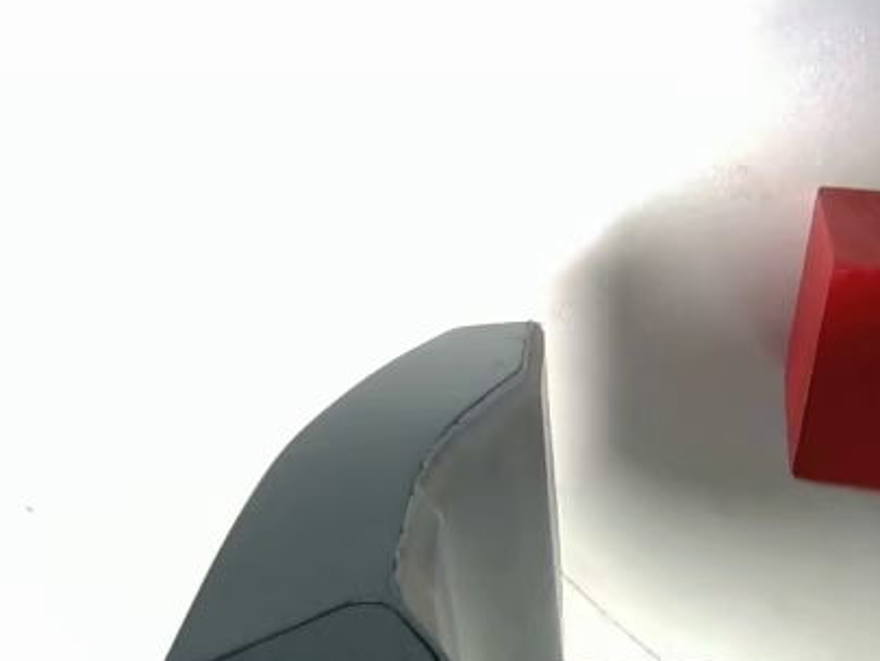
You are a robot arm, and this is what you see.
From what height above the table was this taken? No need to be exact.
It's 164 millimetres up.
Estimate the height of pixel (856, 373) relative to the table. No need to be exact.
It's 47 millimetres up.
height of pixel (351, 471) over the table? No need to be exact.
It's 96 millimetres up.
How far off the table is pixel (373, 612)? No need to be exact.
It's 114 millimetres up.
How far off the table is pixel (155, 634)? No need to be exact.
Its height is 0 millimetres.
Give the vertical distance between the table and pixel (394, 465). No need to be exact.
It's 94 millimetres up.
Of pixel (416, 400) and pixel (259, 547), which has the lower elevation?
Pixel (416, 400) is lower.
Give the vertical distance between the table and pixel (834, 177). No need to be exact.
It's 0 millimetres up.
